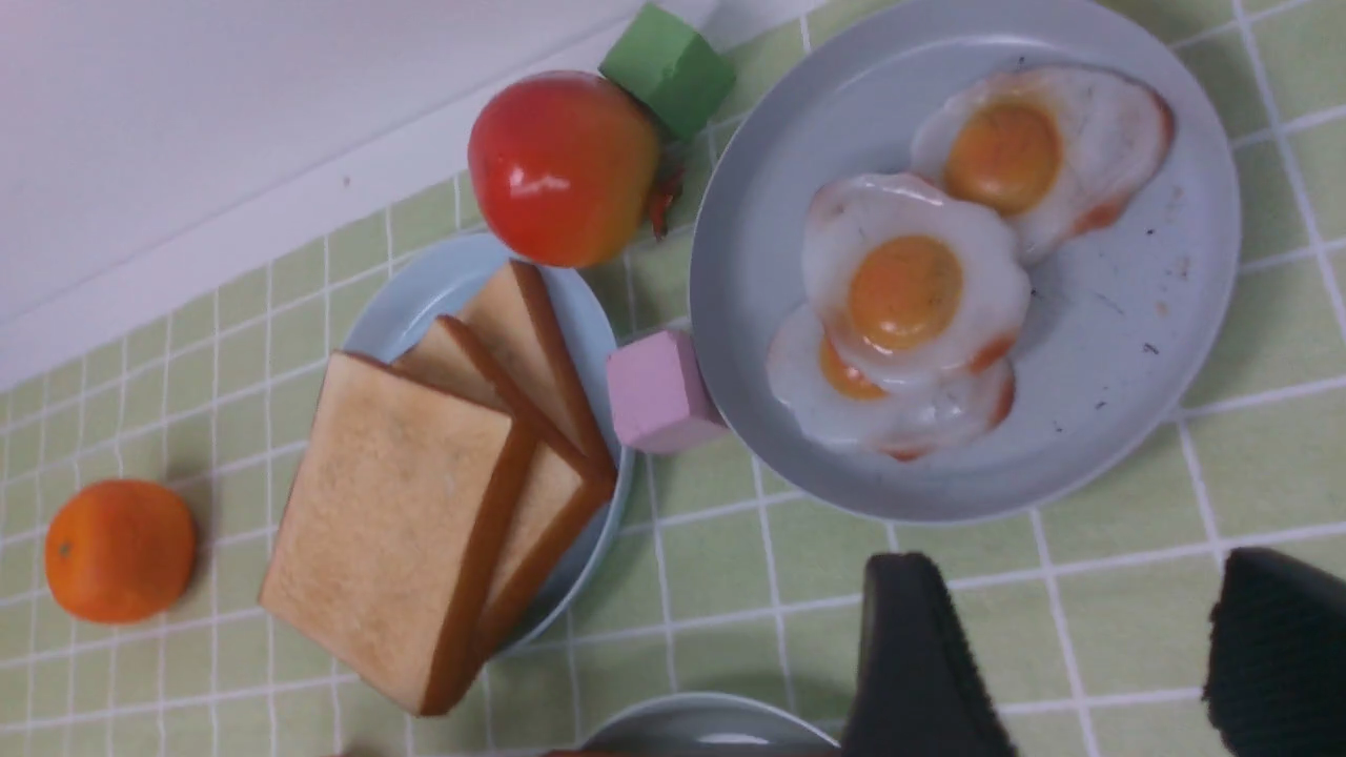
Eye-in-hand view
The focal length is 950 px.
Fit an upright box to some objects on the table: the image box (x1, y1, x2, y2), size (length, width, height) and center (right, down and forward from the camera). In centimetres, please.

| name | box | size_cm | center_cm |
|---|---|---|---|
| pink cube | [607, 330, 727, 454] | [3.9, 3.5, 3.6] | [0.2, 0.8, 36.5] |
| red apple | [468, 71, 671, 267] | [7.1, 5.1, 7.7] | [-3.4, -7.8, 38.4] |
| green cube | [599, 3, 735, 140] | [3.7, 3.6, 3.5] | [0.1, -12.4, 39.7] |

